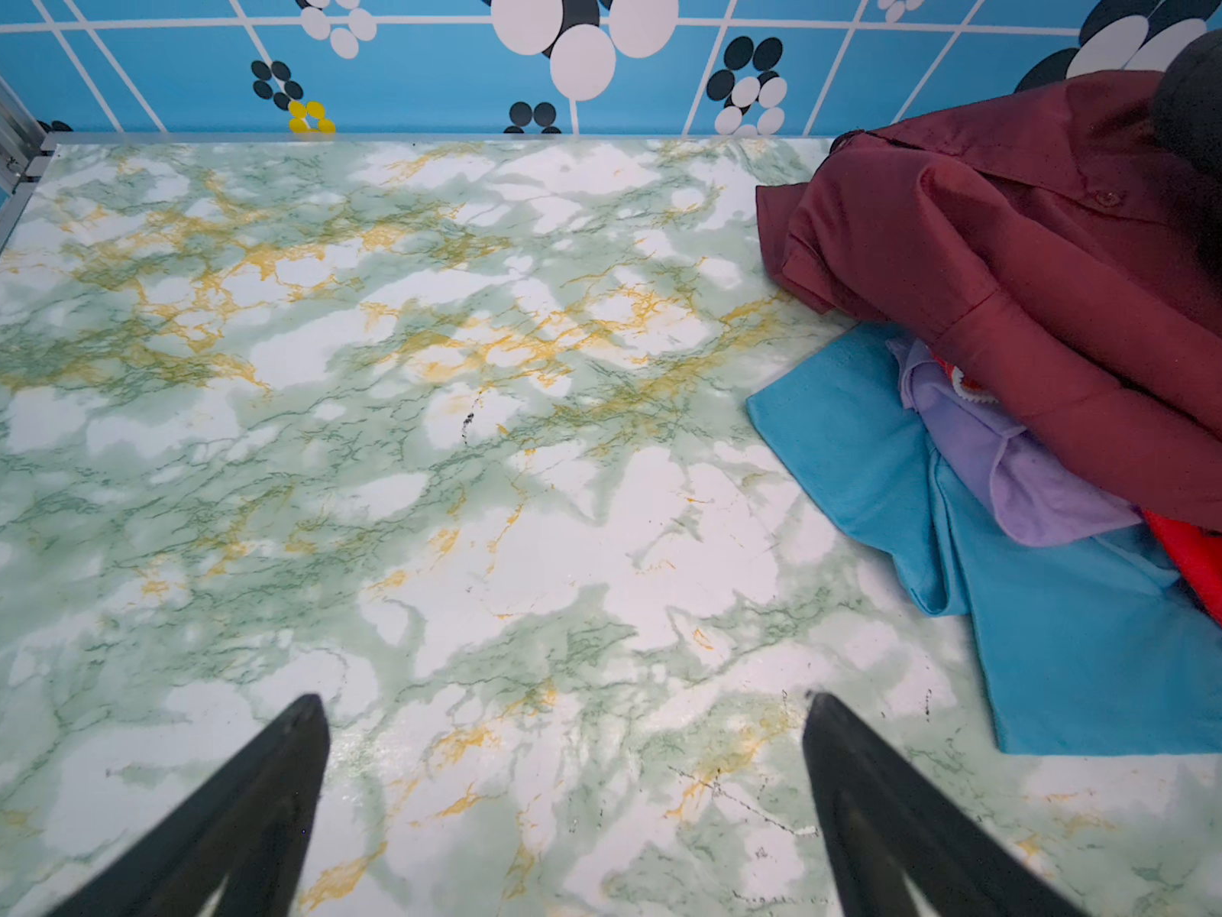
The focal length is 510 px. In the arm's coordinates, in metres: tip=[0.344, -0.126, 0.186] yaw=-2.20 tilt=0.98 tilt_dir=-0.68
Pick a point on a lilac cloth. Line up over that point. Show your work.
Lilac cloth: pixel (1042, 504)
Going straight down, the gripper lands at: (528, 734)
Gap right in the picture ≈ 0.277 m
Gap up in the picture ≈ 0.099 m
Picture right, in the arm's axes = (cos(yaw), sin(yaw)) = (cos(-2.20), sin(-2.20)) = (-0.589, -0.808)
Picture up, in the arm's axes = (-sin(yaw), cos(yaw)) = (0.808, -0.589)
Move = gap right * picture right + gap up * picture up = 0.277 * (-0.589, -0.808) + 0.099 * (0.808, -0.589) = (-0.083, -0.282) m
Target = tip + move = (0.344, -0.126) + (-0.083, -0.282) = (0.261, -0.408) m
Length of the move = sqrt((-0.083)^2 + (-0.282)^2) = 0.294 m
Lined up already (within 0.02 m)? 0.294 >= 0.02, so no
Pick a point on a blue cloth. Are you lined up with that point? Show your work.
Blue cloth: pixel (1113, 673)
Going straight down, the gripper lands at: (528, 734)
Gap right in the picture ≈ 0.306 m
Gap up in the picture ≈ 0.022 m
Picture right, in the arm's axes = (cos(yaw), sin(yaw)) = (cos(-2.20), sin(-2.20)) = (-0.589, -0.808)
Picture up, in the arm's axes = (-sin(yaw), cos(yaw)) = (0.808, -0.589)
Move = gap right * picture right + gap up * picture up = 0.306 * (-0.589, -0.808) + 0.022 * (0.808, -0.589) = (-0.162, -0.260) m
Target = tip + move = (0.344, -0.126) + (-0.162, -0.260) = (0.182, -0.386) m
Length of the move = sqrt((-0.162)^2 + (-0.260)^2) = 0.306 m
Lined up (within 0.02 m)? 0.306 >= 0.02, so no
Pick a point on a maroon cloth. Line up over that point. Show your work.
Maroon cloth: pixel (1007, 224)
Going straight down, the gripper lands at: (528, 734)
Gap right in the picture ≈ 0.233 m
Gap up in the picture ≈ 0.205 m
Picture right, in the arm's axes = (cos(yaw), sin(yaw)) = (cos(-2.20), sin(-2.20)) = (-0.589, -0.808)
Picture up, in the arm's axes = (-sin(yaw), cos(yaw)) = (0.808, -0.589)
Move = gap right * picture right + gap up * picture up = 0.233 * (-0.589, -0.808) + 0.205 * (0.808, -0.589) = (0.028, -0.309) m
Target = tip + move = (0.344, -0.126) + (0.028, -0.309) = (0.372, -0.435) m
Length of the move = sqrt(0.028^2 + (-0.309)^2) = 0.310 m
Lined up already (within 0.02 m)? 0.310 >= 0.02, so no
